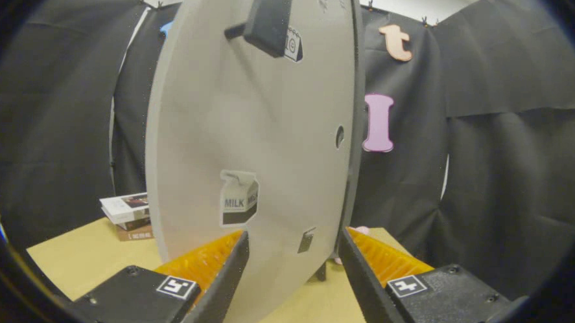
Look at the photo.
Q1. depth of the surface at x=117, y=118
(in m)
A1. 0.820 m

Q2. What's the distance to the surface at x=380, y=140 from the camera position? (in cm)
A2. 86.8 cm

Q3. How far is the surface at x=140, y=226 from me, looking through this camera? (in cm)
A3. 55.3 cm

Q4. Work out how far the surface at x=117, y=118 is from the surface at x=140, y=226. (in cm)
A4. 71.5 cm

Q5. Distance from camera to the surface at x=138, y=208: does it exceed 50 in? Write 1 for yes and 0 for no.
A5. 0

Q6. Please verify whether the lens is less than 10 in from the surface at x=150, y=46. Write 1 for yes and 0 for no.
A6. 0

